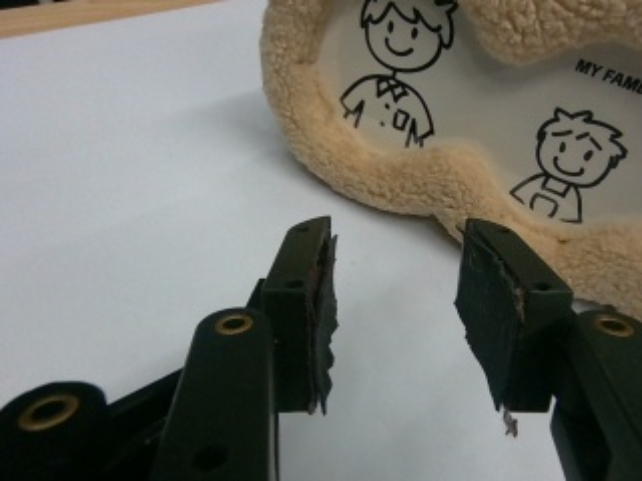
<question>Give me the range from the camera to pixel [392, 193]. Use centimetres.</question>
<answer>The camera is 20.4 centimetres from pixel [392, 193].</answer>
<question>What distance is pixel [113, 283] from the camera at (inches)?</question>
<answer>The depth is 7.4 inches.</answer>
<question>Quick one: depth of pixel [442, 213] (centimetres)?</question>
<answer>Its depth is about 19.6 centimetres.</answer>
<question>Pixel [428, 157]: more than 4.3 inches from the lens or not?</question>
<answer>yes</answer>
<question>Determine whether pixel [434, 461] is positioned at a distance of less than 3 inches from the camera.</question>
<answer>no</answer>
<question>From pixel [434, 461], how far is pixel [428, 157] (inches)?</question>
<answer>4.9 inches</answer>
